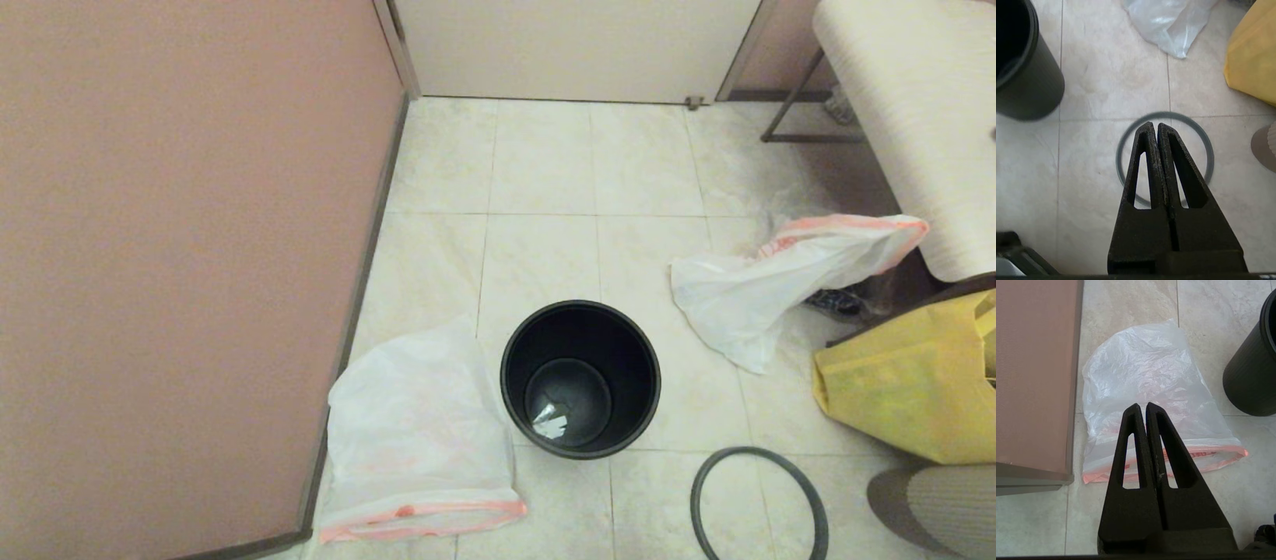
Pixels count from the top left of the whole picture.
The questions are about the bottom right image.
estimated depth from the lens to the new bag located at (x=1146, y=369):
72.9 centimeters
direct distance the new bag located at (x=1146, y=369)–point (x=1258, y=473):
41.3 centimeters
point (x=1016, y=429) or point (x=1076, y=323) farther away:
point (x=1076, y=323)
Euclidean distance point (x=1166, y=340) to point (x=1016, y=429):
54.1 centimeters
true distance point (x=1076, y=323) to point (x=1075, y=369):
13.5 centimeters
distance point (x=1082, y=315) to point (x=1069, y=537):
63.5 centimeters
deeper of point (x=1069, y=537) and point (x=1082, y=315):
point (x=1082, y=315)
